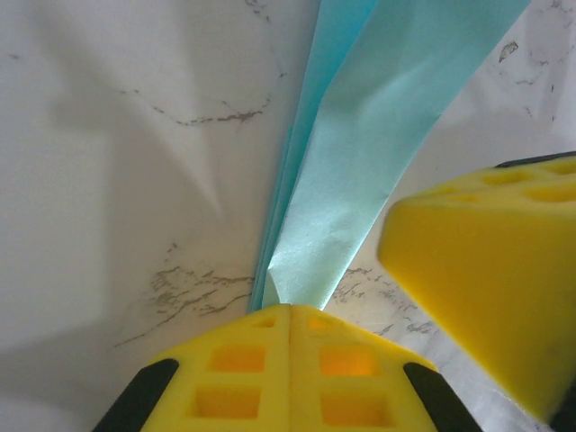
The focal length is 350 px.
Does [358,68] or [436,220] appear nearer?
[436,220]

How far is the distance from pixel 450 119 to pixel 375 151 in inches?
1.60

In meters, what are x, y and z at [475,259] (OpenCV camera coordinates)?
(0.032, 0.008, 0.059)

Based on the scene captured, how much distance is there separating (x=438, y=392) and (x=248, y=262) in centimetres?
4.7

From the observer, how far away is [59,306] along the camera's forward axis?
6.2 centimetres

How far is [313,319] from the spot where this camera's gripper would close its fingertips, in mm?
16

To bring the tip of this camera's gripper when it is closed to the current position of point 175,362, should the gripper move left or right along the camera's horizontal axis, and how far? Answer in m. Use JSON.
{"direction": "left", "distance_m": 0.021}

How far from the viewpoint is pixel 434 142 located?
0.117 m

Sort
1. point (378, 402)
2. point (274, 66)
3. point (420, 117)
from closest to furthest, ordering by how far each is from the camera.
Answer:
point (378, 402) < point (274, 66) < point (420, 117)

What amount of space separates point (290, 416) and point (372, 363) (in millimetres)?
21

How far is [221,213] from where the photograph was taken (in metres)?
0.077

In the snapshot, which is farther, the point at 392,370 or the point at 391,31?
the point at 391,31

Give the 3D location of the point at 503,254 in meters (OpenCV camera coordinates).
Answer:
(0.034, 0.006, 0.055)

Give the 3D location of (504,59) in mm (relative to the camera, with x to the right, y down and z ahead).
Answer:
(83, -59, 132)

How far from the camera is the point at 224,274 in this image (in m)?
0.081

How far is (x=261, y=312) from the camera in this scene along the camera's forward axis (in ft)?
0.276

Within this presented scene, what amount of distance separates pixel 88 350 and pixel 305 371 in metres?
0.042

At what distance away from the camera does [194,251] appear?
7.5 cm

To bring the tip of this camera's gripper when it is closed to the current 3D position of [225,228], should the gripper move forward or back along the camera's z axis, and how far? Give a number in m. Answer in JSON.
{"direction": "back", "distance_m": 0.017}

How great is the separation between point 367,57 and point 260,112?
0.033m

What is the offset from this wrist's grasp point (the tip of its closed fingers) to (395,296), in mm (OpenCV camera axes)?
(37, -1, 26)

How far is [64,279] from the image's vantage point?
2.44 inches

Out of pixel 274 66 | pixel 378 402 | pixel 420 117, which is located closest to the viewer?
pixel 378 402

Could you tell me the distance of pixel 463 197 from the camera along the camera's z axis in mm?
69

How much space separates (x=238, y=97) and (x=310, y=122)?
1.9cm

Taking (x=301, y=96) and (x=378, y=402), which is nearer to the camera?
(x=378, y=402)

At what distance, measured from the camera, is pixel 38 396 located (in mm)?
63
